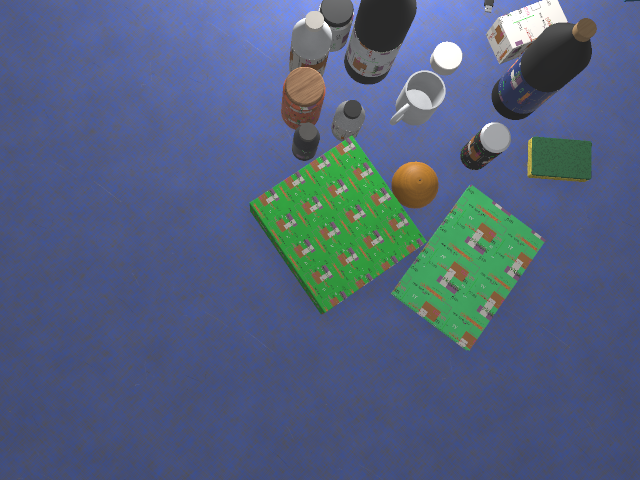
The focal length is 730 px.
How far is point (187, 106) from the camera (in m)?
1.319
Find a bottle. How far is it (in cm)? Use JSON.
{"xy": [544, 68], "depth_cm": 114.1}
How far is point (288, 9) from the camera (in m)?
1.359
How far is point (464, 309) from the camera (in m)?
1.292
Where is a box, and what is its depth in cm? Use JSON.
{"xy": [336, 224], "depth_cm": 122.4}
